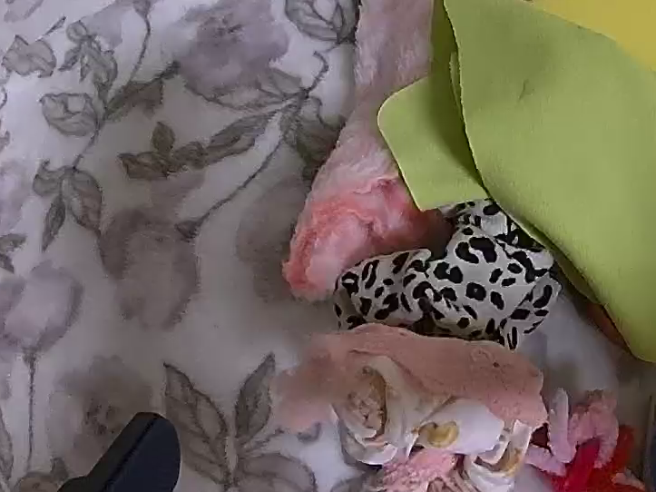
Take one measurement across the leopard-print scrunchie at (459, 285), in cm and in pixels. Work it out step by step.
Actual size ≈ 6.0 cm
Opposite edges: (372, 258), (560, 283)
Size in pixels = √((560 - 372)² + (283 - 258)²) = 190 px
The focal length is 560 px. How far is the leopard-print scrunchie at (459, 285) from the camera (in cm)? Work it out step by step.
Depth = focal length × actual size / size in pixels = 560 × 6.0 / 190 = 17.7 cm
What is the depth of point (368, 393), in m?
0.14
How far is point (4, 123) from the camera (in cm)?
26.4
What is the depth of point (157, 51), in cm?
26.0
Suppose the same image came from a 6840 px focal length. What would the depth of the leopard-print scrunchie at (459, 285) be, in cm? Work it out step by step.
Depth = focal length × actual size / size in pixels = 6840 × 6.0 / 190 = 216.0 cm
